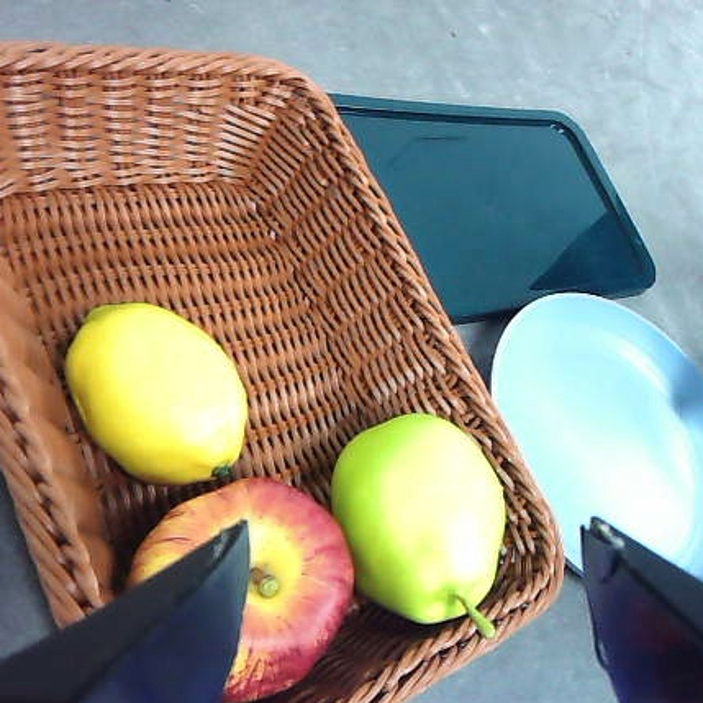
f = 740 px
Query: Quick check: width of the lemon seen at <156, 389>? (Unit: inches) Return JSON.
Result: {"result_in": 2.9}
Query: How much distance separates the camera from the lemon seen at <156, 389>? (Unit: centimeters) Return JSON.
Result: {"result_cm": 27.0}
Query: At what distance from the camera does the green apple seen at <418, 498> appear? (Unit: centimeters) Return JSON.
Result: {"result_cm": 27.7}
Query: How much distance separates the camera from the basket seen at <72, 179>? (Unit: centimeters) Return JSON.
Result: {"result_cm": 34.6}
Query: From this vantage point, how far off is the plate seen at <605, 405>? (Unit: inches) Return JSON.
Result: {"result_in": 18.6}
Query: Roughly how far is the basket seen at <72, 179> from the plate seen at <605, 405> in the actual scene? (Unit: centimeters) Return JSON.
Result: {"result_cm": 32.4}
